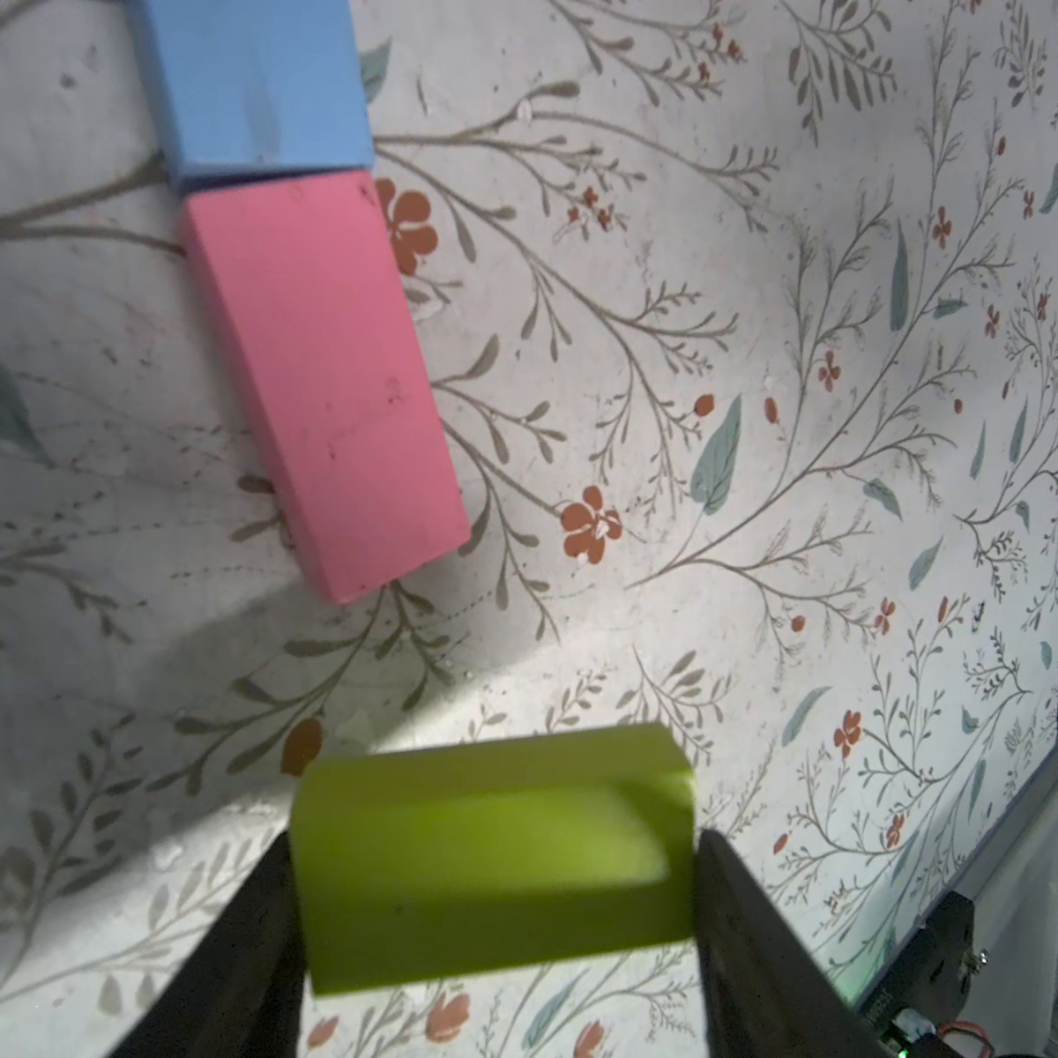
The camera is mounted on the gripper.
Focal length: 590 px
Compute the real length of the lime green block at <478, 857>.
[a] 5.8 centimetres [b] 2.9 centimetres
[a] 5.8 centimetres
